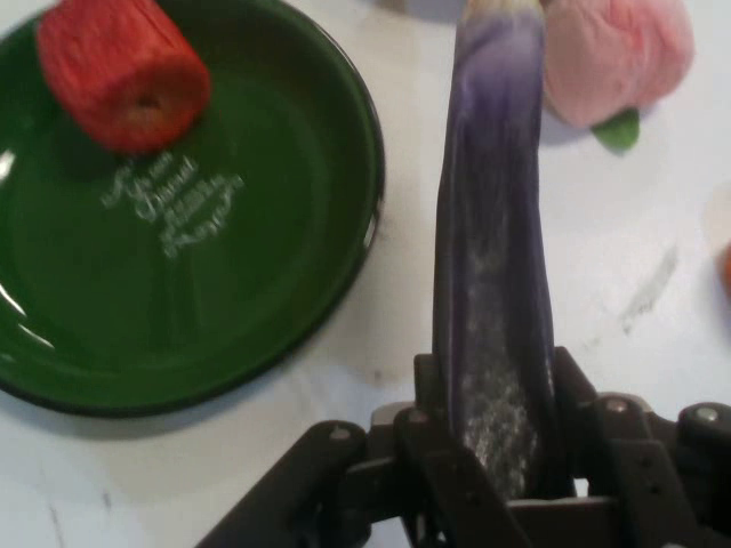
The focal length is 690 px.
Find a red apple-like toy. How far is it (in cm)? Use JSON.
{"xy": [123, 71], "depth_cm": 30.8}
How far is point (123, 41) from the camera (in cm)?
31.0
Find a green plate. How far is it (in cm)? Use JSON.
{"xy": [287, 297], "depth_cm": 33.1}
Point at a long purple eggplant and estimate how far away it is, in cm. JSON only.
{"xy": [493, 227], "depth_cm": 17.6}
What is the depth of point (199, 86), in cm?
33.8
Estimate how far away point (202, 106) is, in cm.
35.3
